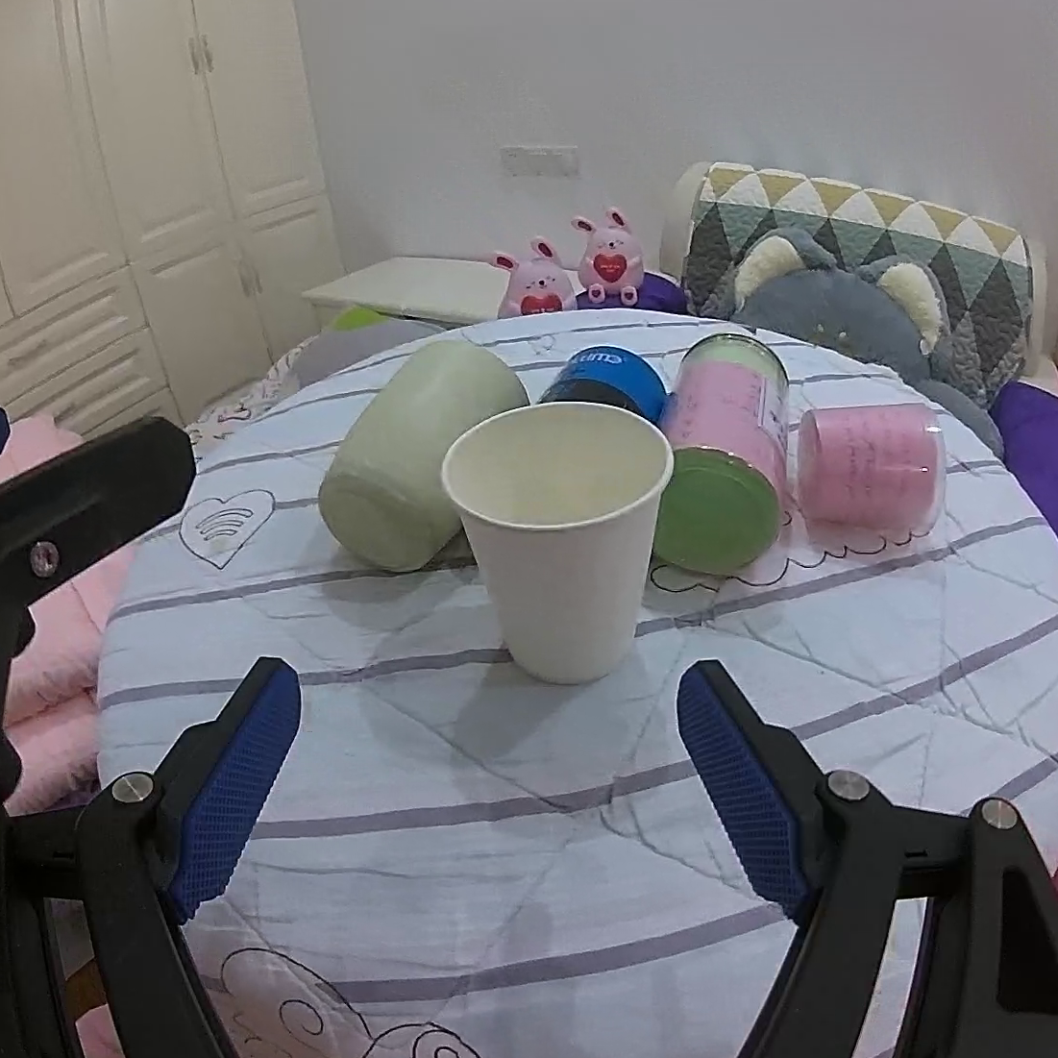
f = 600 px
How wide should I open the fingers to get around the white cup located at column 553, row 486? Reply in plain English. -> Close to 2.3 inches.
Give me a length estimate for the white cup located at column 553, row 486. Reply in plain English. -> 3.7 inches end to end.
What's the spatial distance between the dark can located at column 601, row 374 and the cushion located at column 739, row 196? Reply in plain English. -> Around 36.2 inches.
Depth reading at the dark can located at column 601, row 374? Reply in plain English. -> Approximately 11.3 inches.
